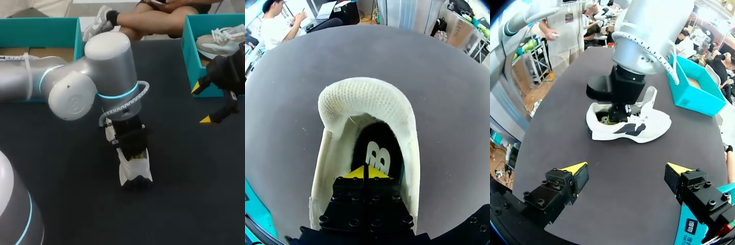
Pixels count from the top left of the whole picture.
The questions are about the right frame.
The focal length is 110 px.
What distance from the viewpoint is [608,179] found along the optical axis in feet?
0.952

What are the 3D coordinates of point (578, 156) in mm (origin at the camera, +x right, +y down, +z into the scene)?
(-110, 107, 324)

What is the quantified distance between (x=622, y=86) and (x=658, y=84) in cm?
42.4

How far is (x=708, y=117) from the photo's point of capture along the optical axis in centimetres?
43.0

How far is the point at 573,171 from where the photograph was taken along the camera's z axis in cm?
8.7

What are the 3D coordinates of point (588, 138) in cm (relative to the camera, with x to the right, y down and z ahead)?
(-8.3, 5.4, 35.7)

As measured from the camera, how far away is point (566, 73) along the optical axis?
0.553m

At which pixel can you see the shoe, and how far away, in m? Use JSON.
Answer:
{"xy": [632, 127], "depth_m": 0.303}

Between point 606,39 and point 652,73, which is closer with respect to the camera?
point 652,73

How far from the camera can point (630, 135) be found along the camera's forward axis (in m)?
0.336

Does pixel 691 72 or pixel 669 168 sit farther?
pixel 691 72

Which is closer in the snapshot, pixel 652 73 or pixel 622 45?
pixel 622 45

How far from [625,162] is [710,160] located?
1.287 ft

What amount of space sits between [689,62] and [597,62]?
642mm

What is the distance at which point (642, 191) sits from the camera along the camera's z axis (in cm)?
27.0

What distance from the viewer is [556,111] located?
1.352 ft

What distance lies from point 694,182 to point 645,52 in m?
0.170

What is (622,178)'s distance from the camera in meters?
0.292
